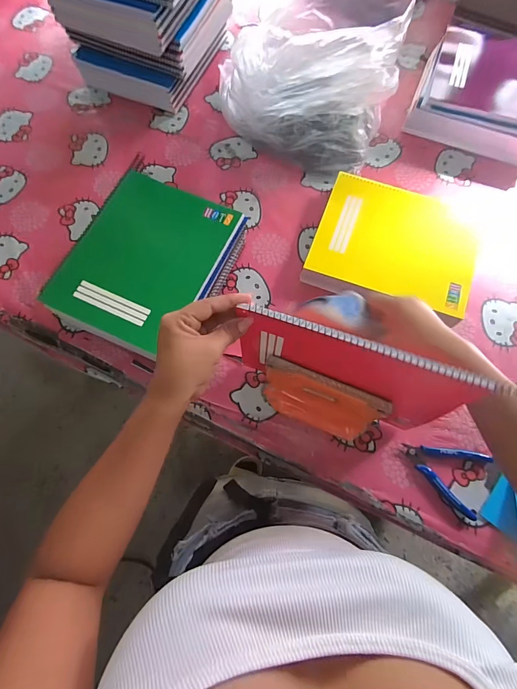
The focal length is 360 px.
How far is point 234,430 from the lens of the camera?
1.690ft

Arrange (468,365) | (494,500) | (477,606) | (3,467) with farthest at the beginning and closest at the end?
(3,467) > (477,606) > (494,500) > (468,365)

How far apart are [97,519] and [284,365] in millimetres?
246

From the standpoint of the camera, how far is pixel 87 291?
50.0 centimetres

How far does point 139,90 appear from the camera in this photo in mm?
710

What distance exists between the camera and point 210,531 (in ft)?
1.460

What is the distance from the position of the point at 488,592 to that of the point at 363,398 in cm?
122.9

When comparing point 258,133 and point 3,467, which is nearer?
point 258,133

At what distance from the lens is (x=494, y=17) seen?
80.3 cm

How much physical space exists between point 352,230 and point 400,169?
0.669ft

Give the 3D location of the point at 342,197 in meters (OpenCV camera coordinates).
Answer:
(0.141, -0.247, 0.601)

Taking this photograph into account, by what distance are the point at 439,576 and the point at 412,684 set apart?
1314 mm

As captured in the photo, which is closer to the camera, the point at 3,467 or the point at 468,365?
the point at 468,365

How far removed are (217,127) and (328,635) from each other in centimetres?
77.6

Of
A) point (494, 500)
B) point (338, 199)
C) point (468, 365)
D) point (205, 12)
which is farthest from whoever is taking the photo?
point (205, 12)

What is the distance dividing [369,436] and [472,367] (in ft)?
0.589

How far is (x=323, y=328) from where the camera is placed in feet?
1.117

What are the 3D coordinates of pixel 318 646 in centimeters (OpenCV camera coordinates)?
(3.4, 17.3, 20.5)

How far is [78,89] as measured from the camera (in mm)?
736

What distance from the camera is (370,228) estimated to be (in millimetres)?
575

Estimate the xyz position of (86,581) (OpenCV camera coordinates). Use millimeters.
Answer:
(-147, 202, 306)

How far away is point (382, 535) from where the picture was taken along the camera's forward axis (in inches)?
49.24

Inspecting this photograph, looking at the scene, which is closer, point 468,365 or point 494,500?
point 468,365
